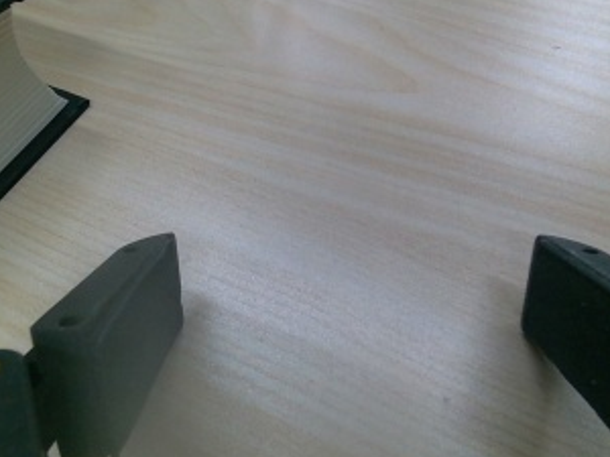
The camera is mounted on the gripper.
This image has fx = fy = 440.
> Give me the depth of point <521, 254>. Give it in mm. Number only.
110
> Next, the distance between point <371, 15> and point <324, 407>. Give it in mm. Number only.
132
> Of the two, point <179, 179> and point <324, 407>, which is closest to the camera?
point <324, 407>
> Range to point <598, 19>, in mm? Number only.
154
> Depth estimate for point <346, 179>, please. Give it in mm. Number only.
122
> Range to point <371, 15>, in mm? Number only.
157
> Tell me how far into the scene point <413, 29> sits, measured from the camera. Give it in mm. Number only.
153
